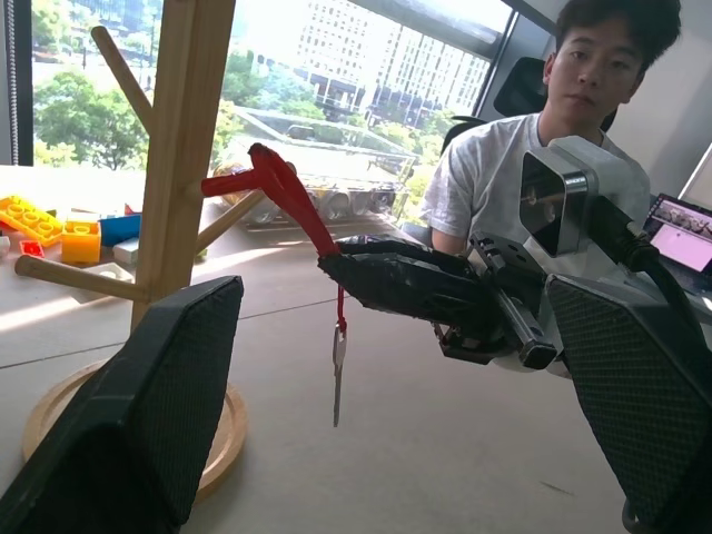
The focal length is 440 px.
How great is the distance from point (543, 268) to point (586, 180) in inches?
2.26

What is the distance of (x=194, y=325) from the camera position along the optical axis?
7.4 centimetres

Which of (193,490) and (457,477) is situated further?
(457,477)

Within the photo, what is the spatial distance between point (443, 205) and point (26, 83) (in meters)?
0.793

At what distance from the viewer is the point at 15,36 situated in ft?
2.331

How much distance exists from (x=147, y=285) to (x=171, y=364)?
0.687 feet

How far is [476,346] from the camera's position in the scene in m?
0.219

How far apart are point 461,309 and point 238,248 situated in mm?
429

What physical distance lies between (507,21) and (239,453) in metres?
1.332

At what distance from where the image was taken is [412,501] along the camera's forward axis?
0.299 m

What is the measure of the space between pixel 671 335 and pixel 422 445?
0.312 meters

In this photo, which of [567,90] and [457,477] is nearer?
[457,477]

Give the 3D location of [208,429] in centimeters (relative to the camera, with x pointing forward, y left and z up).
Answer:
(8.1, 2.8, -3.0)

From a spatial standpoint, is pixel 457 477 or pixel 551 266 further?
pixel 457 477

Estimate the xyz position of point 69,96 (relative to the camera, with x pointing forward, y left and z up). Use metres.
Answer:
(0.809, 0.541, 0.326)

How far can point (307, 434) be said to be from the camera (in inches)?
12.88

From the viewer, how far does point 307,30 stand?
3.169ft

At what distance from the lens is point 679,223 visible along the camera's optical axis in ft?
3.343

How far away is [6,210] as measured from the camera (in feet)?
1.539

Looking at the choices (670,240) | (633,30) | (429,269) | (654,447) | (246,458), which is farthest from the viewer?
(670,240)

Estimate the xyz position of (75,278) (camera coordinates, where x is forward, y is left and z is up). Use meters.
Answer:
(0.240, 0.157, -0.005)

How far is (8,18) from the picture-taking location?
0.700m

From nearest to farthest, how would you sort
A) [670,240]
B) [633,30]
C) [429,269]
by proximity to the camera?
[429,269], [633,30], [670,240]
